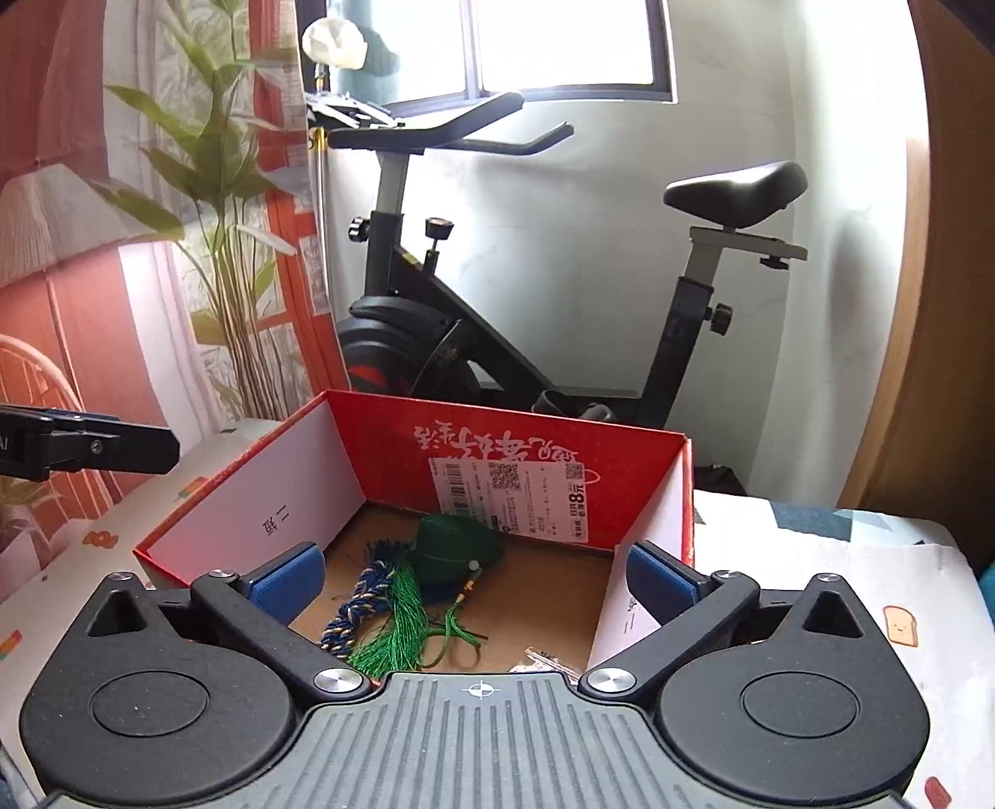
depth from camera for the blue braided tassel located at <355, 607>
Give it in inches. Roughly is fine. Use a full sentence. The z-distance from the camera to the blue braided tassel located at <355, 607> is 12 in.
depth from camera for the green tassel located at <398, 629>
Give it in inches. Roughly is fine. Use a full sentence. The z-distance from the camera to the green tassel located at <398, 629> is 12 in.
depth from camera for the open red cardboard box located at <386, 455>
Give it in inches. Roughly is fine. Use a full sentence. The z-distance from the camera to the open red cardboard box located at <386, 455> is 16 in.
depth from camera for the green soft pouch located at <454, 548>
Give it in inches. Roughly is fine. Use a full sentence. The z-distance from the camera to the green soft pouch located at <454, 548> is 13 in.
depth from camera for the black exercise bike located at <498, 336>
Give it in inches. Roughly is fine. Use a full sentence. The z-distance from the camera to the black exercise bike located at <498, 336> is 34 in.
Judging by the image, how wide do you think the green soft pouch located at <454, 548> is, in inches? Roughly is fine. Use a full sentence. Width-wise, the green soft pouch located at <454, 548> comes in at 3 in.
